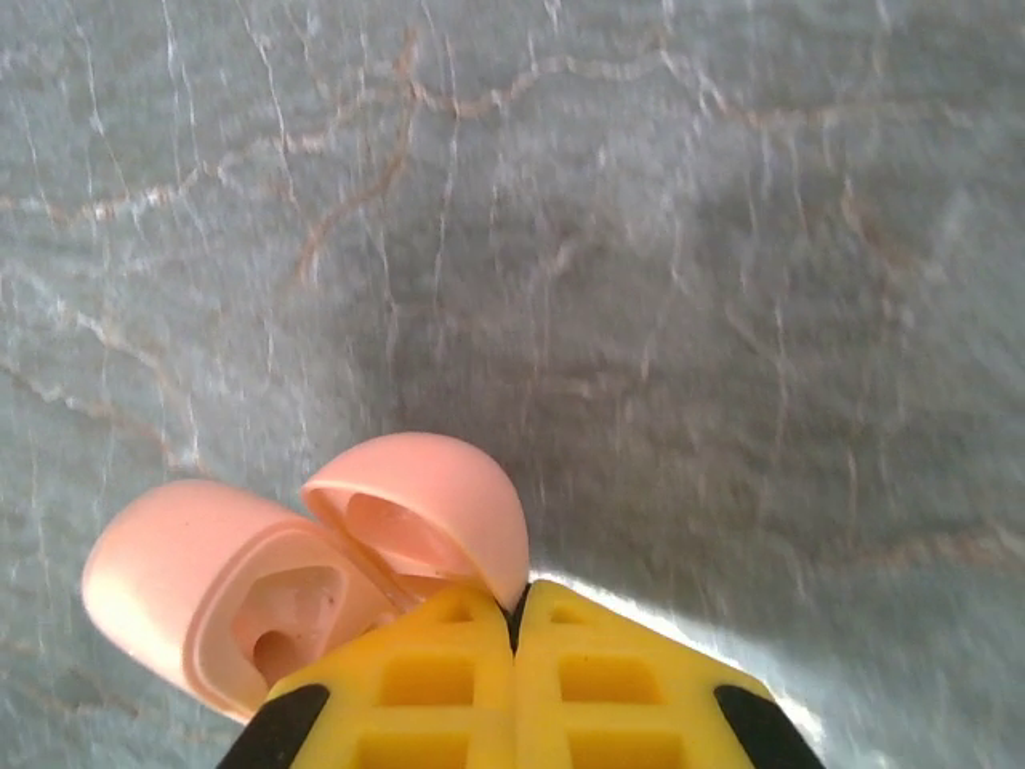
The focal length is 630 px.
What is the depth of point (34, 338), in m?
0.144
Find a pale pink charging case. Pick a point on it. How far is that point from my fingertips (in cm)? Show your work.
Where the fingertips would meet: at (521, 614), depth ≈ 9.3 cm
Pale pink charging case: at (226, 591), depth ≈ 6.6 cm
Ahead = object depth - fingertip depth = 6.6 - 9.3 = -2.7 cm
Right of the fingertips ≈ -3.2 cm
Down from the fingertips ≈ -1.2 cm
Total distance = √(ahead² + right² + down²) = √((-2.7)² + (-3.2)² + (-1.2)²) = 4.4 cm
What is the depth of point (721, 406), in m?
0.088
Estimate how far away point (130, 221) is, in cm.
12.4
